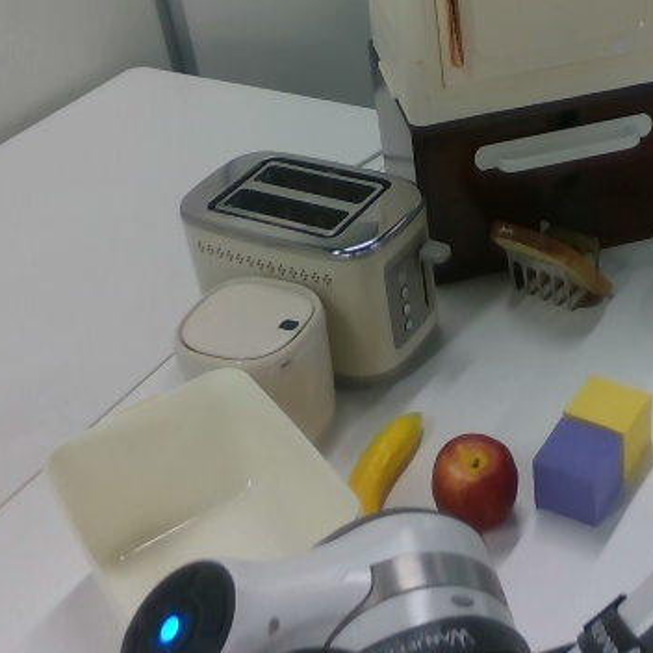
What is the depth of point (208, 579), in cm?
51.2
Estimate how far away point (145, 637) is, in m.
0.51
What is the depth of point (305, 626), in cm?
50.5
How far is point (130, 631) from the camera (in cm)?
51.7
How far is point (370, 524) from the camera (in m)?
0.55
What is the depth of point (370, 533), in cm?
54.0
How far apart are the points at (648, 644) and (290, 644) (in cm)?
16.4
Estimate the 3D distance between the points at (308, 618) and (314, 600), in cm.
0.8
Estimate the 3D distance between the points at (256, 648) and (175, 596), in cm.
4.8
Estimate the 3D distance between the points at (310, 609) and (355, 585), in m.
0.02
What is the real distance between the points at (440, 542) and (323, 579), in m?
0.06
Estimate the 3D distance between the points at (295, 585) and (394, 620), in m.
0.05
